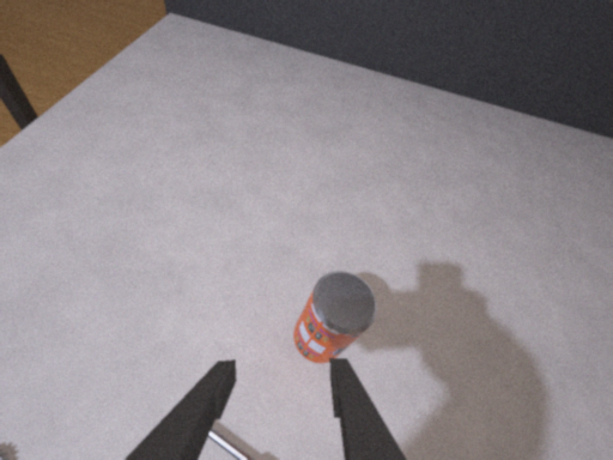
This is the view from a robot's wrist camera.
Could you figure out which of the screwdriver @ <229, 446> and the point at <144, 303> is farther away?
Answer: The point at <144, 303>.
Between the point at <144, 303> and the can @ <334, 316>, how far is it? No need to be exact.
Answer: 24 cm.
Which is nearer to the camera, would you say: the point at <587, 147> or the can @ <334, 316>?
Answer: The can @ <334, 316>.
In terms of depth, which comes first from the camera: the point at <599, 4> or the point at <161, 242>?
Answer: The point at <161, 242>.
Work out how far the point at <517, 129> is from the camera's viewpoint. No need to be exact.
Answer: 84 cm.
Are the camera and the point at <109, 44> separated by more than 100 cm?
Answer: Yep.
How far is the point at <54, 395> from me, looking through this camera? No need to be exact.
Answer: 30 cm.
Estimate the real-world distance between the point at <109, 44> and the screwdriver @ <229, 446>. No need to be exact.
Answer: 244 cm.
